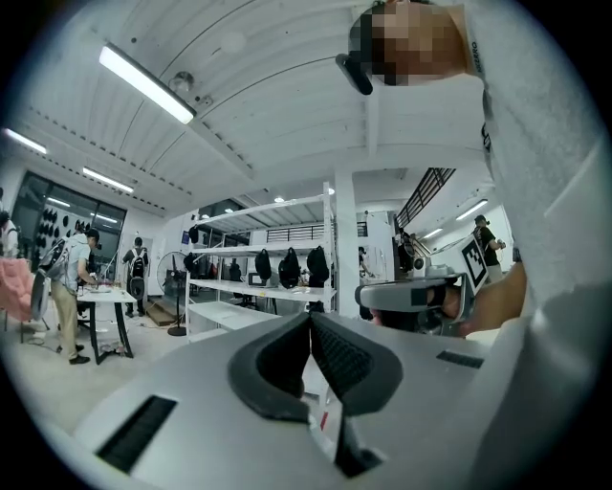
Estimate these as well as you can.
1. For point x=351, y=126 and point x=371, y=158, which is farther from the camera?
Probably point x=371, y=158.
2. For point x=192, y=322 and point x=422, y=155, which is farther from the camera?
Probably point x=192, y=322.
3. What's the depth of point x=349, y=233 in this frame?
It's about 1.53 m away.
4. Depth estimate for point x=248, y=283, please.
I'd say 1.49 m.
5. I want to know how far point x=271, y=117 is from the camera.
Approximately 1.34 m.
